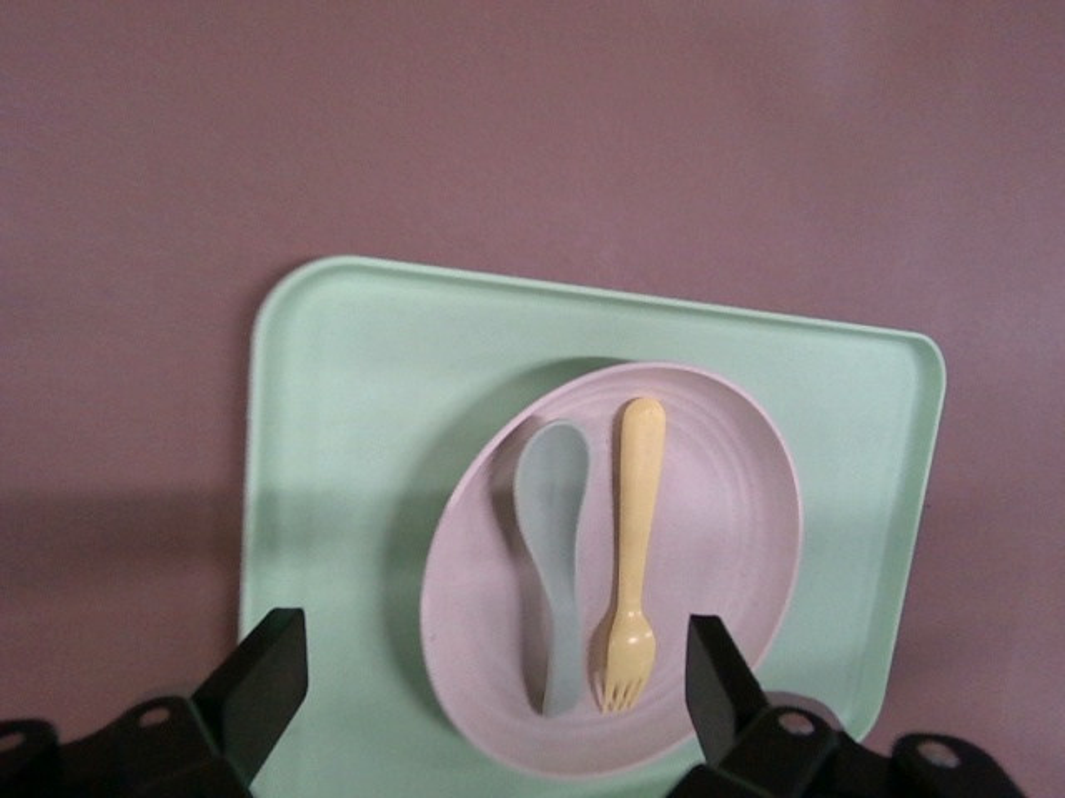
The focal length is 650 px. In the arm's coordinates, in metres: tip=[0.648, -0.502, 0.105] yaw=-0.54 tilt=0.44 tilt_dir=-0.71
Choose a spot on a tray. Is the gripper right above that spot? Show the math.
Tray: pixel (390, 366)
Going straight down, the gripper lands at: (401, 523)
Offset right in the image ≈ -0.002 m
Offset up in the image ≈ 0.064 m
Image right, in the arm's axes = (cos(yaw), sin(yaw)) = (cos(-0.54), sin(-0.54)) = (0.858, -0.514)
Image up, in the arm's axes = (-sin(yaw), cos(yaw)) = (0.514, 0.858)
Move = offset right * image right + offset up * image up = -0.002 * (0.858, -0.514) + 0.064 * (0.514, 0.858) = (0.031, 0.056) m
New position = tip + move = (0.648, -0.502) + (0.031, 0.056) = (0.679, -0.446) m
Length of the move = sqrt(0.031^2 + 0.056^2) = 0.064 m
Lined up (within 0.02 m)? 0.064 >= 0.02, so no
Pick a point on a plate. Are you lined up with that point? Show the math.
Plate: pixel (726, 536)
Going straight down, the gripper lands at: (401, 523)
Offset right in the image ≈ 0.162 m
Offset up in the image ≈ -0.031 m
Image right, in the arm's axes = (cos(yaw), sin(yaw)) = (cos(-0.54), sin(-0.54)) = (0.858, -0.514)
Image up, in the arm's axes = (-sin(yaw), cos(yaw)) = (0.514, 0.858)
Move = offset right * image right + offset up * image up = 0.162 * (0.858, -0.514) + (-0.031) * (0.514, 0.858) = (0.123, -0.110) m
New position = tip + move = (0.648, -0.502) + (0.123, -0.110) = (0.771, -0.612) m
Length of the move = sqrt(0.123^2 + (-0.110)^2) = 0.165 m
Lined up (within 0.02 m)? 0.165 >= 0.02, so no
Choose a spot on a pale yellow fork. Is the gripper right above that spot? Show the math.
Pale yellow fork: pixel (629, 649)
Going straight down, the gripper lands at: (401, 523)
Offset right in the image ≈ 0.102 m
Offset up in the image ≈ -0.077 m
Image right, in the arm's axes = (cos(yaw), sin(yaw)) = (cos(-0.54), sin(-0.54)) = (0.858, -0.514)
Image up, in the arm's axes = (-sin(yaw), cos(yaw)) = (0.514, 0.858)
Move = offset right * image right + offset up * image up = 0.102 * (0.858, -0.514) + (-0.077) * (0.514, 0.858) = (0.048, -0.118) m
New position = tip + move = (0.648, -0.502) + (0.048, -0.118) = (0.696, -0.620) m
Length of the move = sqrt(0.048^2 + (-0.118)^2) = 0.127 m
Lined up (within 0.02 m)? 0.127 >= 0.02, so no
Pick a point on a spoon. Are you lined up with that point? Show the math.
Spoon: pixel (553, 461)
Going straight down, the gripper lands at: (401, 523)
Offset right in the image ≈ 0.058 m
Offset up in the image ≈ 0.024 m
Image right, in the arm's axes = (cos(yaw), sin(yaw)) = (cos(-0.54), sin(-0.54)) = (0.858, -0.514)
Image up, in the arm's axes = (-sin(yaw), cos(yaw)) = (0.514, 0.858)
Move = offset right * image right + offset up * image up = 0.058 * (0.858, -0.514) + 0.024 * (0.514, 0.858) = (0.062, -0.009) m
New position = tip + move = (0.648, -0.502) + (0.062, -0.009) = (0.710, -0.511) m
Length of the move = sqrt(0.062^2 + (-0.009)^2) = 0.063 m
Lined up (within 0.02 m)? 0.063 >= 0.02, so no
